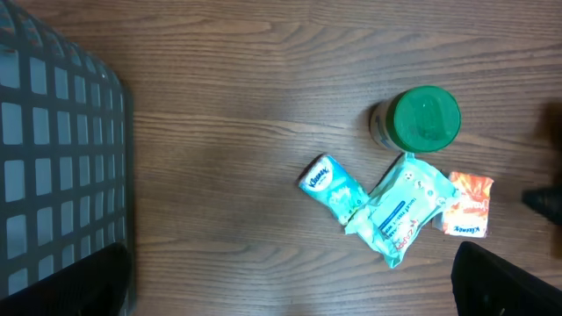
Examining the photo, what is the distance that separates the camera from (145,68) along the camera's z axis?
364mm

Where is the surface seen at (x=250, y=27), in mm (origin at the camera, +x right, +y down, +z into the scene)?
(-39, -164, 357)

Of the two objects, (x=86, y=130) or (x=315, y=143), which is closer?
(x=86, y=130)

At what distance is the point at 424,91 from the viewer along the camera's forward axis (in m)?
0.271

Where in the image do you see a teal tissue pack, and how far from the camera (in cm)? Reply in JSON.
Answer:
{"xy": [332, 183], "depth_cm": 32.9}

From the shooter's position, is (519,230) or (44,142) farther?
(519,230)

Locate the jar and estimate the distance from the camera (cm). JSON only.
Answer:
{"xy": [421, 118], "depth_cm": 27.2}

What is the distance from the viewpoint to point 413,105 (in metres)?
0.271

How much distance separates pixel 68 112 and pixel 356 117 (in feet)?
0.974

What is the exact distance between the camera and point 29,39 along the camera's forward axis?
19.1cm

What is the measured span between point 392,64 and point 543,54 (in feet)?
0.601

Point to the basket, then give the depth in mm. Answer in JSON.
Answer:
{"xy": [53, 150], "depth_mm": 212}

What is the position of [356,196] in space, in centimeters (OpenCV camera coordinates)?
(8.6, 4.3, 33.0)

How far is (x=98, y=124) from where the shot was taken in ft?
0.897

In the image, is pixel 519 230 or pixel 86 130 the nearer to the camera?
pixel 86 130

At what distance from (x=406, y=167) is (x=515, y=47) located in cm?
20.2

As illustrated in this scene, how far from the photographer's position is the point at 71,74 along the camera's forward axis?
0.233m

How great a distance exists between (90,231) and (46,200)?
0.217ft

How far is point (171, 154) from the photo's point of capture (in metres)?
0.368

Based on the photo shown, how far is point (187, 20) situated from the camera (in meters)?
0.359
